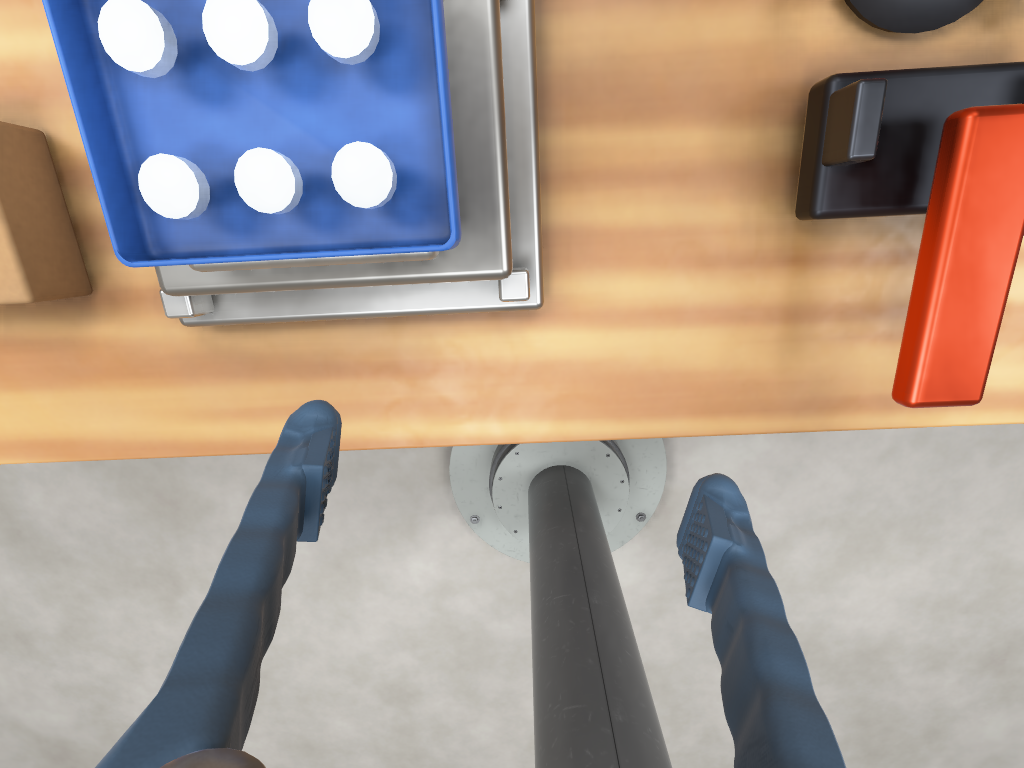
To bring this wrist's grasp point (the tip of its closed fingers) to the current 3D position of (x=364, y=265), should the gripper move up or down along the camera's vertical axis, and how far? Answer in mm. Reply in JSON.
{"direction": "up", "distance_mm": 104}

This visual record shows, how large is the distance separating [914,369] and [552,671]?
512mm

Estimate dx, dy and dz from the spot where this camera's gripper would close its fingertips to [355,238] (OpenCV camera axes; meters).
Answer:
(-0.083, -0.110, 0.077)

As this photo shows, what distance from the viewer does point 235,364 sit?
0.37m

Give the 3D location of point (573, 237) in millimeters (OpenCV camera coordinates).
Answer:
(43, -103, 335)

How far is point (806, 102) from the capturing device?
308 millimetres

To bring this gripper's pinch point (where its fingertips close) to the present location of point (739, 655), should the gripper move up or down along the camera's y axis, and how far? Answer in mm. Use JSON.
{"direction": "down", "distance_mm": 27}

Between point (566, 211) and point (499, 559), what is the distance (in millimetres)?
1157

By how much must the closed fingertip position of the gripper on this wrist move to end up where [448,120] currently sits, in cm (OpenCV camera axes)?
(-3.0, -15.4, 4.4)

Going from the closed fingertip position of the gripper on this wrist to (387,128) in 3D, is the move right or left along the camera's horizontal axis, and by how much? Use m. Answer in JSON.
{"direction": "left", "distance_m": 0.062}

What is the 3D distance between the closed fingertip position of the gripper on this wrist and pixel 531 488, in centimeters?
90.6

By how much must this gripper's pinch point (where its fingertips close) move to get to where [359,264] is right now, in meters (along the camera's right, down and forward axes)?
(-0.092, -0.105, 0.112)

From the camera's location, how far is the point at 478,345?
1.178 ft

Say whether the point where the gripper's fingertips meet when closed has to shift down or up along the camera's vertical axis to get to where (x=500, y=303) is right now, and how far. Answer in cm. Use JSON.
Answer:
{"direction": "up", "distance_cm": 8.9}

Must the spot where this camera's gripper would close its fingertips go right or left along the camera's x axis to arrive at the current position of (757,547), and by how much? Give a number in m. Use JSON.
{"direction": "right", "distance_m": 0.069}

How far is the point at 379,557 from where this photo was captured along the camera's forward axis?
4.327ft

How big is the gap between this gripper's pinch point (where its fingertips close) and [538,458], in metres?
0.91

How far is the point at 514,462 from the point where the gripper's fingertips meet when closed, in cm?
90.9

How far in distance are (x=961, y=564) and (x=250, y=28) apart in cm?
183.5

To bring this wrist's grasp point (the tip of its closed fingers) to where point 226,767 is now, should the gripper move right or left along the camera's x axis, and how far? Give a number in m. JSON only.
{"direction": "left", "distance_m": 0.036}
